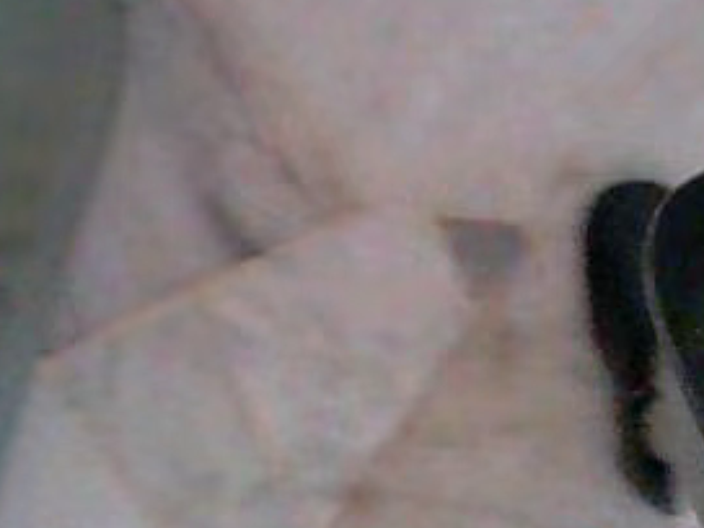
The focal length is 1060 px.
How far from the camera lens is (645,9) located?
645 mm

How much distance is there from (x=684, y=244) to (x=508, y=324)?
1.912 feet

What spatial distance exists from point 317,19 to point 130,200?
17.1cm

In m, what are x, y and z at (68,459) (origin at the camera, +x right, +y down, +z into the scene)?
(-0.194, 0.132, 0.720)

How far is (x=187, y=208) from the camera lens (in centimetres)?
68.7

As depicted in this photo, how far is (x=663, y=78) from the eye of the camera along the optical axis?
0.650 m

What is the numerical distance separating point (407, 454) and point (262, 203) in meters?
0.185

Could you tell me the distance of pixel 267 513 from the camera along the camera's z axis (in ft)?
2.338

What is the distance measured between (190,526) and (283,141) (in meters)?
0.265

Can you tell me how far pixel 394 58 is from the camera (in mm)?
662

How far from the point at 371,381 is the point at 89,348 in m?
0.190

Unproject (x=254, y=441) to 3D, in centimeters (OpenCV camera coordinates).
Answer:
(-6.5, 11.5, 70.6)

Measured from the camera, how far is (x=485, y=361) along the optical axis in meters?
0.684

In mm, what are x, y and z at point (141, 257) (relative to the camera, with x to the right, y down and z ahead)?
(-141, -4, 695)

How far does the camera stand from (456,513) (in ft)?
2.296

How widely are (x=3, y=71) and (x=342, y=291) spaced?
1.326 feet

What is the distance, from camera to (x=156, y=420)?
711 millimetres

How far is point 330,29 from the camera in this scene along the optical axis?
663mm
